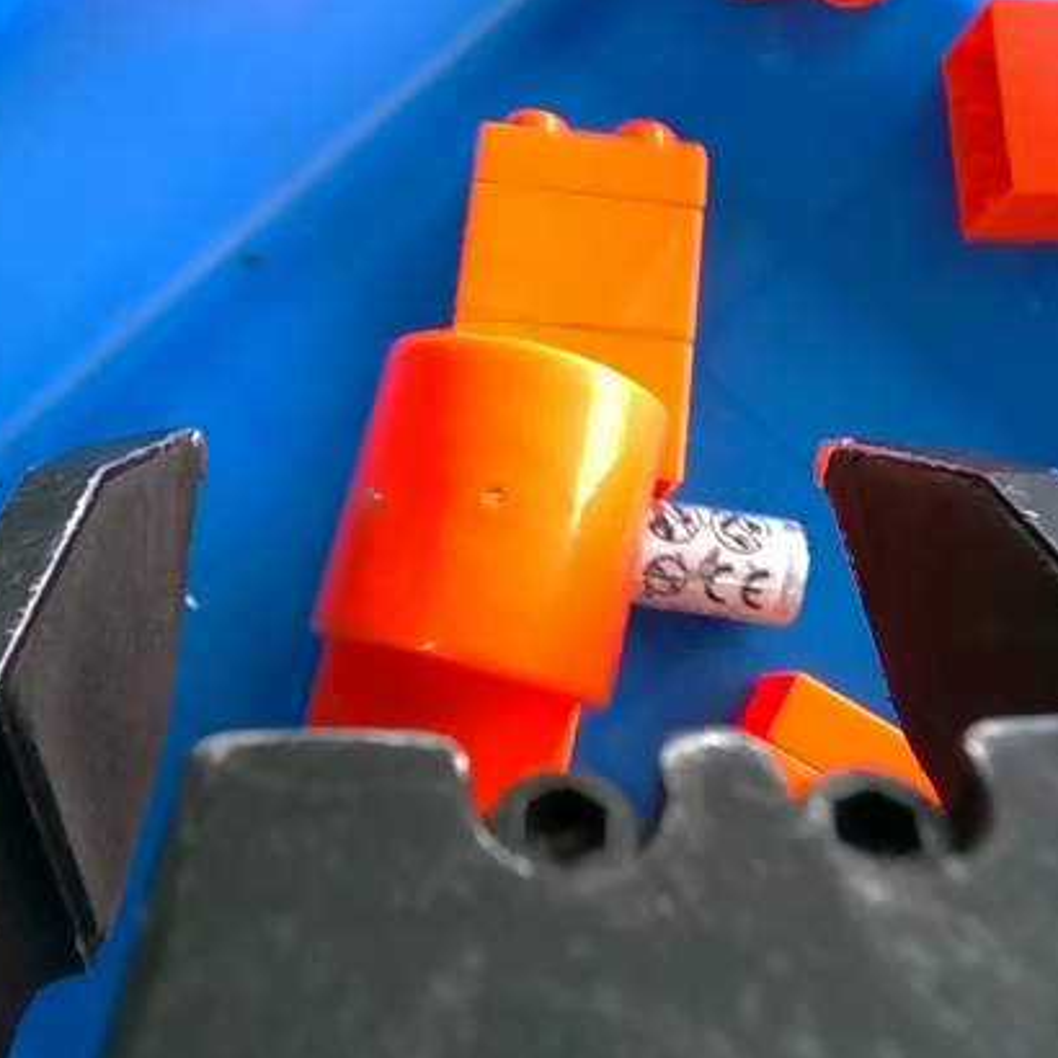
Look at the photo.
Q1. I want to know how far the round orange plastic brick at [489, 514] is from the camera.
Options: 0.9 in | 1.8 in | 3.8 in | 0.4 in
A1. 3.8 in

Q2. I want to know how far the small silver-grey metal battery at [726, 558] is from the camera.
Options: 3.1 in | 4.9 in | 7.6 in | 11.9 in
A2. 4.9 in

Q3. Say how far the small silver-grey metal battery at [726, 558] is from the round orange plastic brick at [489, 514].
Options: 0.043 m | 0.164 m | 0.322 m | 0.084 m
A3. 0.043 m

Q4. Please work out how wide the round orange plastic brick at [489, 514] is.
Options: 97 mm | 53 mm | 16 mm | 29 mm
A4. 29 mm

